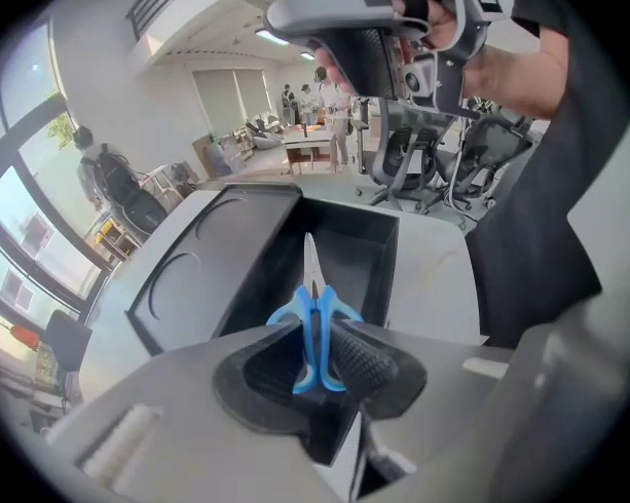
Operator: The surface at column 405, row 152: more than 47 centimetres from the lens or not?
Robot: yes
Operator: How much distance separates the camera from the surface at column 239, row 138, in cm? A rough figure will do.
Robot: Maybe 338 centimetres.
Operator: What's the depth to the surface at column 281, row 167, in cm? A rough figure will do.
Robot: The camera is 260 centimetres from the surface at column 281, row 167.
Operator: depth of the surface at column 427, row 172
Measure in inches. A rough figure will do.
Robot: 34 inches or so.
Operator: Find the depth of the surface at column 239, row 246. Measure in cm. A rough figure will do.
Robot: Close to 16 centimetres.
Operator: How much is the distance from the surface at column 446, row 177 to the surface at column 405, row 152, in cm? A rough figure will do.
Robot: My estimate is 46 centimetres.
